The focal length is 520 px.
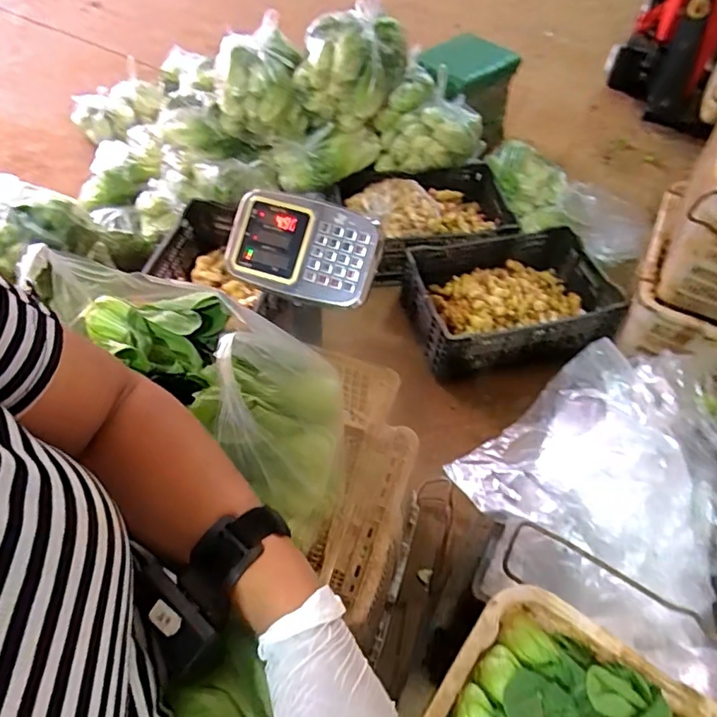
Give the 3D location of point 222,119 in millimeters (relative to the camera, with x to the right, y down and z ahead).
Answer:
(-457, -806, 1765)

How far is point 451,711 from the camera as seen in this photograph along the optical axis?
27.70 inches

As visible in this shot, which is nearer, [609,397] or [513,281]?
[609,397]

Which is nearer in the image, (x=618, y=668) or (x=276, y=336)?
(x=276, y=336)

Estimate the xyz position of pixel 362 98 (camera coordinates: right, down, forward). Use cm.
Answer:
(1.2, -85.2, 172.2)

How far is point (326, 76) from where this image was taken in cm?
168.4

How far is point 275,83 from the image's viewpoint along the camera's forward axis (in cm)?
171.7

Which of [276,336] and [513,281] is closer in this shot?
[276,336]

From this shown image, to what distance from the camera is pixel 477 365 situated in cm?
158.7

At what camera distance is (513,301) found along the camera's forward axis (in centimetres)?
163.6

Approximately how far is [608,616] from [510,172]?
1.646 metres

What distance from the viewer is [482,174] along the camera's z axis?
195.5cm

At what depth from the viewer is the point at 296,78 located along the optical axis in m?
1.741

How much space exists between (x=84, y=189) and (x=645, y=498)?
197.6 cm

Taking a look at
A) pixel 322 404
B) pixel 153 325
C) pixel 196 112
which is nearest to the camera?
pixel 322 404

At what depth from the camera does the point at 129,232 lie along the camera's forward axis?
177.1 centimetres

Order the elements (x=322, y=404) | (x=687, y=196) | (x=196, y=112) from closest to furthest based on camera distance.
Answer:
(x=322, y=404) → (x=687, y=196) → (x=196, y=112)

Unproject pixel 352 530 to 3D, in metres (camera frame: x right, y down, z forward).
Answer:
(-0.011, 0.300, 0.892)

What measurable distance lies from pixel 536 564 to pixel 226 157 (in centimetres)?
158.1

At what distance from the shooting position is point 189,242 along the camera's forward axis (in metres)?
1.778

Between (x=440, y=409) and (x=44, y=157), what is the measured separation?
193.8 cm

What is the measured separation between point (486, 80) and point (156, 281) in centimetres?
208.0

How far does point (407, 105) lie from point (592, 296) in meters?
0.916
